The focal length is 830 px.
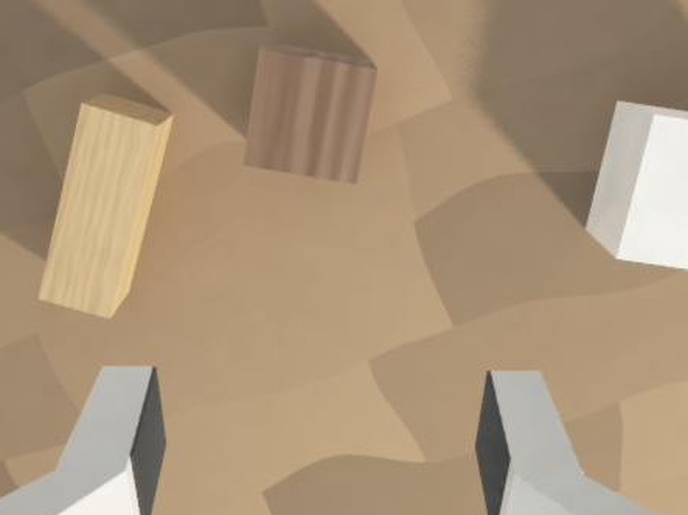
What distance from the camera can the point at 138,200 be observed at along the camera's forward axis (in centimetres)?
24.3

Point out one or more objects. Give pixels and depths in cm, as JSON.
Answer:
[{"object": "block", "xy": [104, 203], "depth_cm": 24.3}, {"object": "cube", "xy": [309, 112], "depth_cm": 22.8}]

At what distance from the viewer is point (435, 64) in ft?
0.841

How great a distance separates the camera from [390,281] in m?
0.278

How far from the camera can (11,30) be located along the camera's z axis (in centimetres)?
25.2

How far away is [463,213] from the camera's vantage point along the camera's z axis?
271mm

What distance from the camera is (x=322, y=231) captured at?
0.893ft
